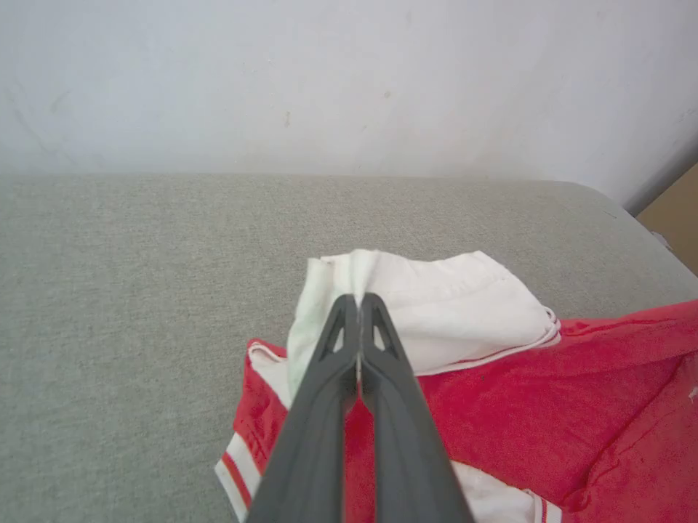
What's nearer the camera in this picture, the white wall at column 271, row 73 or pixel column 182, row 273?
Pixel column 182, row 273.
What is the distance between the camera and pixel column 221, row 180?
Around 33.6 centimeters.
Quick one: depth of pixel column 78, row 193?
Around 28.5 centimeters.
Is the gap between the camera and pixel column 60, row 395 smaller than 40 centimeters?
Yes.
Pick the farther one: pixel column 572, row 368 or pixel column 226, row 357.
Pixel column 572, row 368.
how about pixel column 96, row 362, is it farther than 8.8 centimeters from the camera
Yes.
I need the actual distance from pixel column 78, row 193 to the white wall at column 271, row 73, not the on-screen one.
Around 23.4 centimeters.
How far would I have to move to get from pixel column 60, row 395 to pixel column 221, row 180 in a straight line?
Around 21.6 centimeters.
